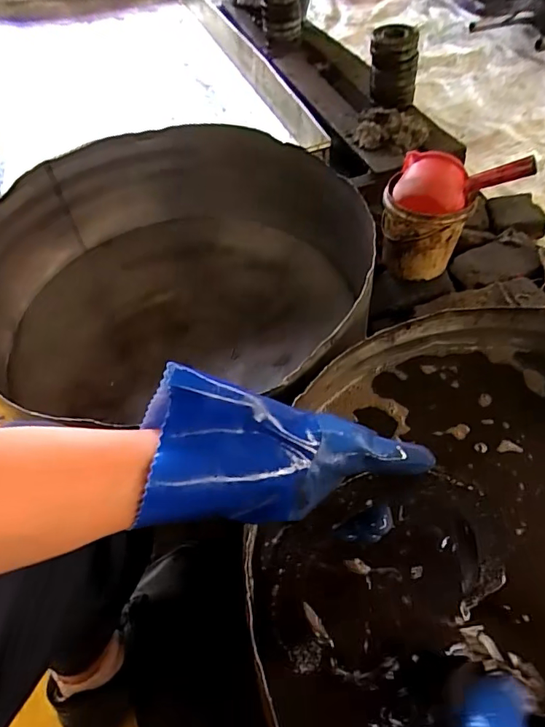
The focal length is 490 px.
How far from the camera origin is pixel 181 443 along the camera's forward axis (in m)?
0.346

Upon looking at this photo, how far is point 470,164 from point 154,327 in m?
1.081

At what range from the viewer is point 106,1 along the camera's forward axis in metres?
1.825

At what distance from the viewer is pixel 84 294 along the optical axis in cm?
91.8

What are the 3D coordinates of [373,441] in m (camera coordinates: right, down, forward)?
(0.078, 0.061, 0.383)

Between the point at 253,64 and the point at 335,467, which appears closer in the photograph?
the point at 335,467

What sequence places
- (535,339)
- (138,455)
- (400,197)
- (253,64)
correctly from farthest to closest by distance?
(253,64) → (400,197) → (535,339) → (138,455)

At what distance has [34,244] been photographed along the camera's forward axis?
0.852m

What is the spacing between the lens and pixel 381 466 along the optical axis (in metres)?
0.379

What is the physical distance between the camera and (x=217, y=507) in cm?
36.0

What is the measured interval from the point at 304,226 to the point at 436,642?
0.688 metres

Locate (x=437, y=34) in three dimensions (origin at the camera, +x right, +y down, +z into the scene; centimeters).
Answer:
(62.0, -123.5, 185.8)

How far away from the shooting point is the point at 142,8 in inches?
75.53

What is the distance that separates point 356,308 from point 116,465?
14.56 inches

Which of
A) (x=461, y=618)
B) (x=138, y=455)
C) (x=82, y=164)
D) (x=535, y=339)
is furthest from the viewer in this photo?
(x=82, y=164)

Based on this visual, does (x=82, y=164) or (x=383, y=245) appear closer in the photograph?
(x=82, y=164)

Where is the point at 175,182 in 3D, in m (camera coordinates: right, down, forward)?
(-0.188, -0.353, 0.964)

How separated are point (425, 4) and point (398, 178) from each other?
5.388ft

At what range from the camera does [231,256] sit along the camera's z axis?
0.978 metres

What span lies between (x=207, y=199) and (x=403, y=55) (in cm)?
71.5

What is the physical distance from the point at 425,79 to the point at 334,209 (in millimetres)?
1238

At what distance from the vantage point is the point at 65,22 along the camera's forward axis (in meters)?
1.713

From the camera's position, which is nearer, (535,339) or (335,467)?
(335,467)
